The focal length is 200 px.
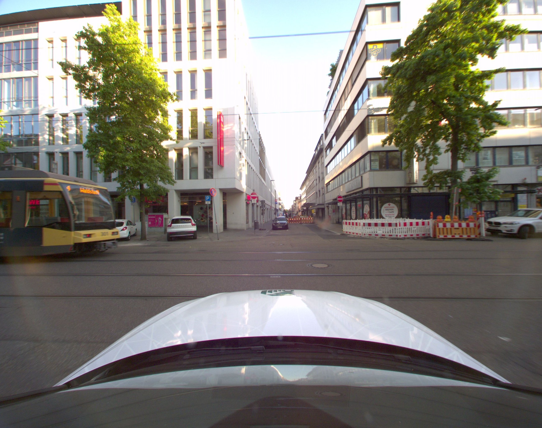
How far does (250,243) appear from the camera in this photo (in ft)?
38.0

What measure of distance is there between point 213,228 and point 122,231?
41.2 ft

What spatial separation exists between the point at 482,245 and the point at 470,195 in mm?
5287

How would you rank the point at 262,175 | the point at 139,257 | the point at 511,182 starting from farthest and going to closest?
the point at 262,175, the point at 511,182, the point at 139,257

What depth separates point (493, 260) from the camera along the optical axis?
6211 millimetres

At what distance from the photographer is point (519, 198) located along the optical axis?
16755mm

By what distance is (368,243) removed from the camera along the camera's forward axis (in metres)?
10.4

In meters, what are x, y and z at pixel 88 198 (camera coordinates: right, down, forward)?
(-8.68, -0.68, 9.46)

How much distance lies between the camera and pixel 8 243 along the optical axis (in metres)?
7.02

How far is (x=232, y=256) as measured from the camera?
25.3 feet

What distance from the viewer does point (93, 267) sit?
640 cm

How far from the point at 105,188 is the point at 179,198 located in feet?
33.0

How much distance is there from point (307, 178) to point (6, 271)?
66.3 meters

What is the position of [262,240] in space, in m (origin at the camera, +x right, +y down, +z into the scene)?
(-0.75, 1.72, 12.85)

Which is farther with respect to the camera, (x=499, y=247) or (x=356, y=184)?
(x=356, y=184)

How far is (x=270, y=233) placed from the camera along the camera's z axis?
18701 millimetres

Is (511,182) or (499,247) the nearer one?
(499,247)

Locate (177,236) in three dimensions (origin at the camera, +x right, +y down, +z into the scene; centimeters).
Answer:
(-640, 152, 1332)

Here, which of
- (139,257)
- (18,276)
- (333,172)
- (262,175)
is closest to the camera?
(18,276)

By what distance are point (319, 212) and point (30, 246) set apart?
41.1m

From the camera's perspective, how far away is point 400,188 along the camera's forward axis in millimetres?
17306

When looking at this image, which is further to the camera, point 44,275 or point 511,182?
point 511,182

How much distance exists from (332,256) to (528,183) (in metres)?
21.3
